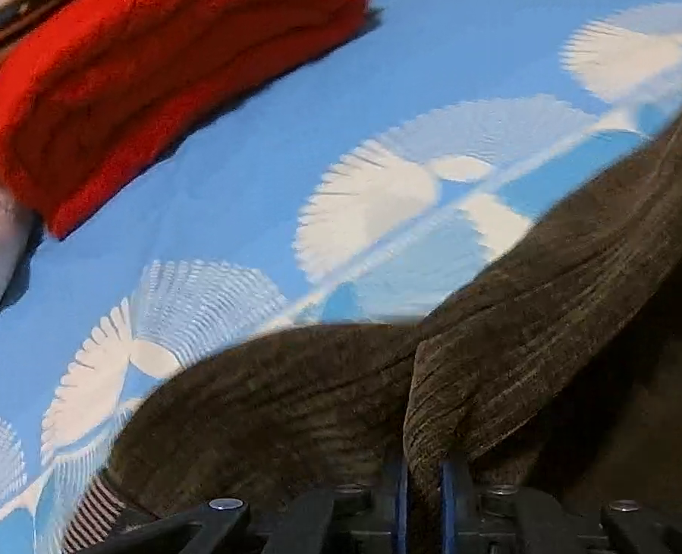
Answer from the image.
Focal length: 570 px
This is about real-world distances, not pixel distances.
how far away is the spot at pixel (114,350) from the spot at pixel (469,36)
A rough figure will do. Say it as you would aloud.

Fifty-two centimetres

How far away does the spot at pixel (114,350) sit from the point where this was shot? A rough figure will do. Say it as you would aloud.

Forty-nine centimetres

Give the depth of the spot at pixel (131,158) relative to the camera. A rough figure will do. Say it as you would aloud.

Seventy-four centimetres

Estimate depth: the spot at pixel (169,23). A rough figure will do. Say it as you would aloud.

Sixty-five centimetres

